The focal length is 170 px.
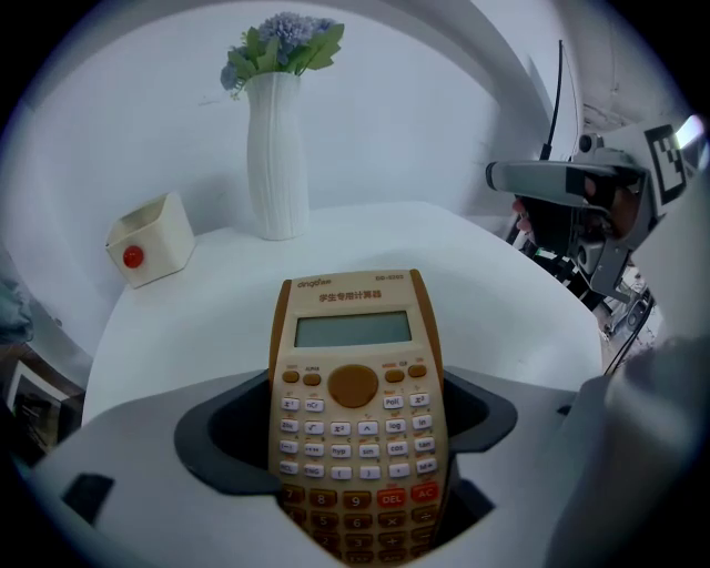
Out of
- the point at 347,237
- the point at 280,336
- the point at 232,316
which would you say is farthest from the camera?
the point at 347,237

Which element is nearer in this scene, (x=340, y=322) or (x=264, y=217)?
(x=340, y=322)

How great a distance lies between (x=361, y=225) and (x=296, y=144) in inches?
7.31

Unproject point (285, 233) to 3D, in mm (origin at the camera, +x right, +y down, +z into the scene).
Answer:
(-114, -82, 257)

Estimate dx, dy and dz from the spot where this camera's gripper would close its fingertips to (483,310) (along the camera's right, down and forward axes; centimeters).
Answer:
(15.8, -1.8, 7.6)

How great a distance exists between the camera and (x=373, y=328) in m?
0.090

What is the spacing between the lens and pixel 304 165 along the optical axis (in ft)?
0.749

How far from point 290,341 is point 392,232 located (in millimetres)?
287

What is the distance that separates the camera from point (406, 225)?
0.351 meters

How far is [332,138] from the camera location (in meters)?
0.363

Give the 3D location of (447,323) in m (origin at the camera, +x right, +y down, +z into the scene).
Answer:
(0.103, 0.045, 0.170)

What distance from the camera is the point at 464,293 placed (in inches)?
8.10

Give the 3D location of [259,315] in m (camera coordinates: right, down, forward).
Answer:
(-0.100, 0.034, 0.158)

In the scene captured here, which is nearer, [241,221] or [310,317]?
[310,317]

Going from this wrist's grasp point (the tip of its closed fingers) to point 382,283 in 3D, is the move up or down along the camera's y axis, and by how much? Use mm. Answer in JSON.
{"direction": "up", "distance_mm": 53}

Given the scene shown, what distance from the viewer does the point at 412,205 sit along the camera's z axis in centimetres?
48.0

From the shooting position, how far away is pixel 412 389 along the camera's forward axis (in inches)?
2.86

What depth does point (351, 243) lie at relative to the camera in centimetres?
27.4

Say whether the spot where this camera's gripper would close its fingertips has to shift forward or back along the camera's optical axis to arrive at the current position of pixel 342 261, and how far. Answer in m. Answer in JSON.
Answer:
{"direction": "forward", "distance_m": 0.127}

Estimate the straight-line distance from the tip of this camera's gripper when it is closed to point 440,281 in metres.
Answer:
0.167

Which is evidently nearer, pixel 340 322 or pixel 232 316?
pixel 340 322

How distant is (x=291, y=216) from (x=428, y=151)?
600 mm

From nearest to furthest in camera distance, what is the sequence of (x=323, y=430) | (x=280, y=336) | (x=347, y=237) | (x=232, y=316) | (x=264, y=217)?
(x=323, y=430), (x=280, y=336), (x=232, y=316), (x=264, y=217), (x=347, y=237)

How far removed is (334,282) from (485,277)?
10.36 inches

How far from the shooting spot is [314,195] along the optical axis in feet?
1.462

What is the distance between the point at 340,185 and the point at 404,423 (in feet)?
1.778

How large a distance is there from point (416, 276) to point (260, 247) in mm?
246
